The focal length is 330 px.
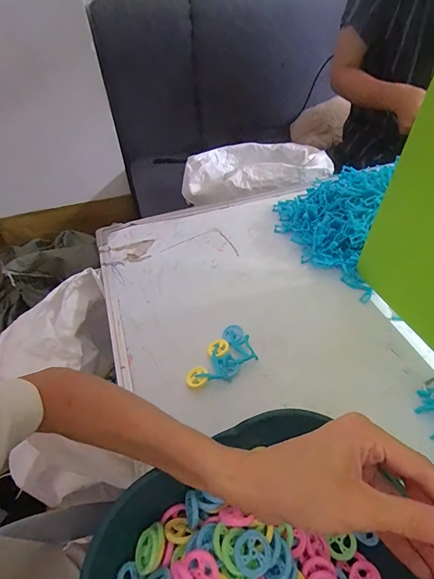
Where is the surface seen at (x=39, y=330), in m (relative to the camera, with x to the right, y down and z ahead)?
(-0.254, 0.059, 0.474)

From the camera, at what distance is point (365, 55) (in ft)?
2.94

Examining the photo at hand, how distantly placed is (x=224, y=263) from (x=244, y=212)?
14.8 cm

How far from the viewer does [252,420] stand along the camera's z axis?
29.9 centimetres

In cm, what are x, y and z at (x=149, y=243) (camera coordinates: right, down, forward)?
(-12.4, -8.5, 60.7)

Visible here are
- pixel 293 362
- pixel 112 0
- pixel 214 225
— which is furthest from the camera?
pixel 112 0

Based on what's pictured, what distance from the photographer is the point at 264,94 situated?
1501mm

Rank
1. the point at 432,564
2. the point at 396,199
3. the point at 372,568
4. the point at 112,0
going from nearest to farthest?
the point at 432,564 < the point at 372,568 < the point at 396,199 < the point at 112,0

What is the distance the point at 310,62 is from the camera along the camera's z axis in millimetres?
1447

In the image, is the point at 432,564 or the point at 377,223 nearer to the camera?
the point at 432,564

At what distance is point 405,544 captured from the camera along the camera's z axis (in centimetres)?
19.1

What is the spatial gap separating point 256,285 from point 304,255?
0.10 metres

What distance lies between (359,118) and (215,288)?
850 millimetres

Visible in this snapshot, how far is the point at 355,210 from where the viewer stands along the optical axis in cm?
53.9

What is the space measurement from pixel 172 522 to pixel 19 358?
284mm

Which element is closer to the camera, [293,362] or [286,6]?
[293,362]

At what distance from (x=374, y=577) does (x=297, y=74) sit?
172.5 centimetres

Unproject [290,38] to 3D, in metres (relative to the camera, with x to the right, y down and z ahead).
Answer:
(0.300, -1.019, 1.345)

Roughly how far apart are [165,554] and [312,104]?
4.343ft

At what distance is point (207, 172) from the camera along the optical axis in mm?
820

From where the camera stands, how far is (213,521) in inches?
11.09

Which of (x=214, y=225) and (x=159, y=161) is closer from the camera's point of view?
(x=214, y=225)

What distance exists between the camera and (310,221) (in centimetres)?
57.0
